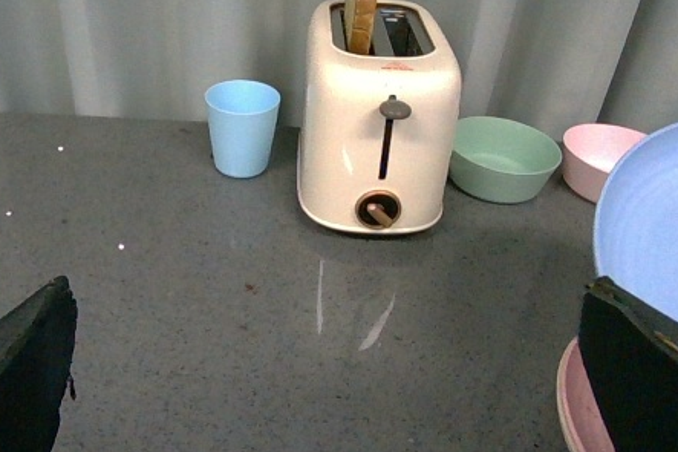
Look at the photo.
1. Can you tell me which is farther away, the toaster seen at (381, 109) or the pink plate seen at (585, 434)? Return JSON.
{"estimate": "toaster"}
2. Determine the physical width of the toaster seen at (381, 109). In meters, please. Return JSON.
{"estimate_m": 0.128}
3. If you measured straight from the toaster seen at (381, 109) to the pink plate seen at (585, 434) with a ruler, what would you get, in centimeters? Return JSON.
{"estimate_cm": 25.9}
